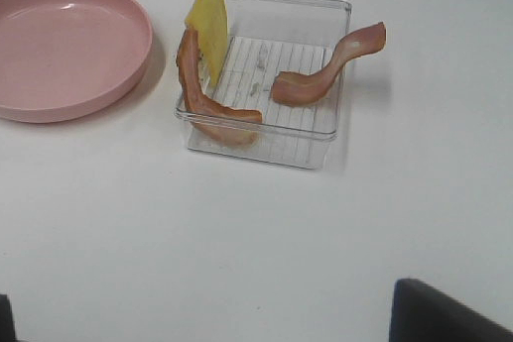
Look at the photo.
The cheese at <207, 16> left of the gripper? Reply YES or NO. NO
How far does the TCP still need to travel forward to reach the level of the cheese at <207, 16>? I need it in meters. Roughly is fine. 0.38 m
